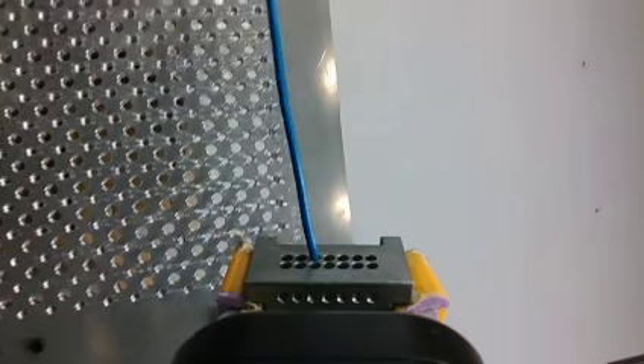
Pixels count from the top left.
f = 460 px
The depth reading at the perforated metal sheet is 361 millimetres.
